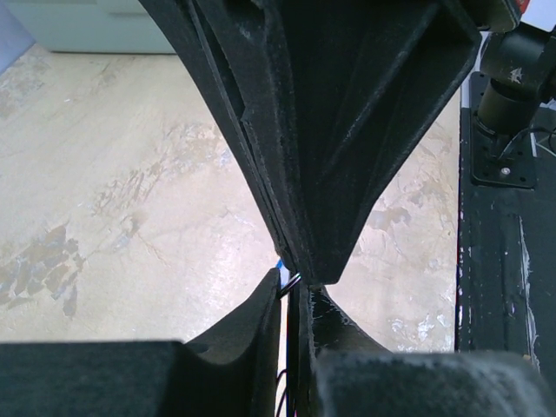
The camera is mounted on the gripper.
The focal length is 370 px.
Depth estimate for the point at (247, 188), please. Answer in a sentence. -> The depth of the point at (247, 188) is 446 millimeters.
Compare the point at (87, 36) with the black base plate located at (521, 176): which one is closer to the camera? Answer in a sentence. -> Of the point at (87, 36) and the black base plate located at (521, 176), the one in front from the camera's view is the black base plate located at (521, 176).
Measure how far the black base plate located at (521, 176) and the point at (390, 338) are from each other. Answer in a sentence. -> The black base plate located at (521, 176) and the point at (390, 338) are 244 millimeters apart.
